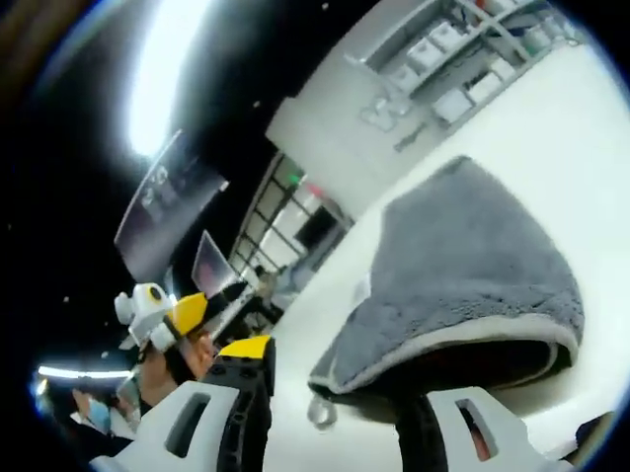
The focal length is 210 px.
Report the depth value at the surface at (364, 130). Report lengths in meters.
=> 2.45 m.
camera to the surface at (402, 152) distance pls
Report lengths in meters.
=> 2.36 m.
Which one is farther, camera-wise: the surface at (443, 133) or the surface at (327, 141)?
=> The surface at (327, 141).
